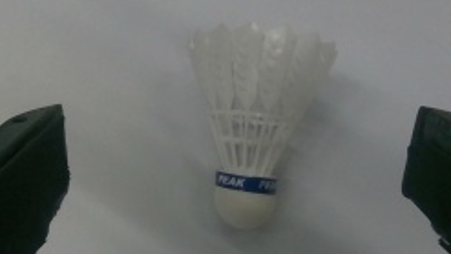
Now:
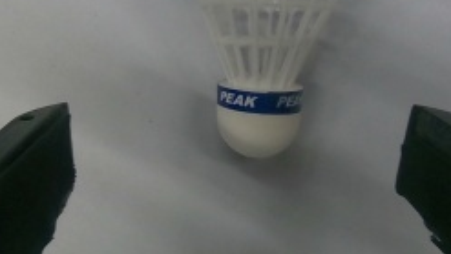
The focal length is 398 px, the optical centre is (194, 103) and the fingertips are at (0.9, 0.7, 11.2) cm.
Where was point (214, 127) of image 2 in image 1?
[211, 204]
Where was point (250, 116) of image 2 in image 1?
[239, 193]
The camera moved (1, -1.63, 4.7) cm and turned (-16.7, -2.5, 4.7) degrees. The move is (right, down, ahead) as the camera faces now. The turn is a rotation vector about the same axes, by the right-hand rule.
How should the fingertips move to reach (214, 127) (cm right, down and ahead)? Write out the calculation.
In image 1: (211, 204)
Lens distortion: small
Without the rotation = (211, 204) rotated by (16.7, 2.5, -4.7) degrees = (231, 84)
Disparity in y = 84 - 127 = -43 px
Pixels from centre = 84 - 103 = -19 px
Depth = (focal length * move down - pixels from centre * move ahead) / disparity = (398 * (-1.63) - (-19) * 4.7) / (-43) = (-648.74 - (-89.3)) / (-43) = -559.44 / (-43) = 13.0 cm
Right of the camera = (x - centre x) * depth / focal length = (214 - 194) * 13.0 / 398 = 0.7 cm
Down from the camera = (y - centre y) * depth / focal length = (127 - 103) * 13.0 / 398 = 0.8 cm
Offset = (right, down, depth) - fingertips = (0.7, 0.8, 13.0) - (0.9, 0.7, 11.2) = (-0.2, 0.1, 1.8) cm
Between the fingers? no
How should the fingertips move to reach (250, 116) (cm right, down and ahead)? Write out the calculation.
In image 1: (239, 193)
Lens distortion: small
Without the rotation = (239, 193) rotated by (16.7, 2.5, -4.7) degrees = (258, 71)
Disparity in y = 71 - 116 = -45 px
Pixels from centre = 71 - 103 = -32 px
Depth = (focal length * move down - pixels from centre * move ahead) / disparity = (398 * (-1.63) - (-32) * 4.7) / (-45) = (-648.74 - (-150.4)) / (-45) = -498.34 / (-45) = 11.1 cm
Right of the camera = (x - centre x) * depth / focal length = (250 - 194) * 11.1 / 398 = 1.6 cm
Down from the camera = (y - centre y) * depth / focal length = (116 - 103) * 11.1 / 398 = 0.4 cm
Offset = (right, down, depth) - fingertips = (1.6, 0.4, 11.1) - (0.9, 0.7, 11.2) = (0.7, -0.3, -0.1) cm
Between the fingers? yes
